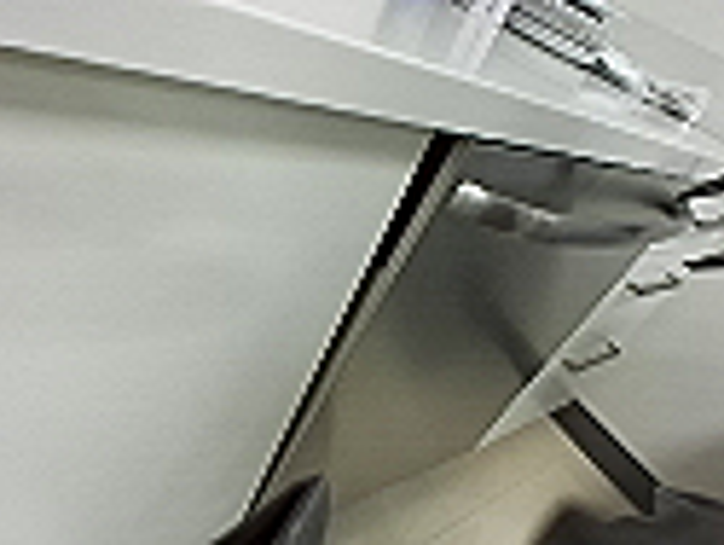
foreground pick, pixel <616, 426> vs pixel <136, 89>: pixel <136, 89>
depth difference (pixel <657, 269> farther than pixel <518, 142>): 623 millimeters
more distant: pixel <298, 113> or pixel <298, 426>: pixel <298, 426>
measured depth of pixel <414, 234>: 474 millimeters
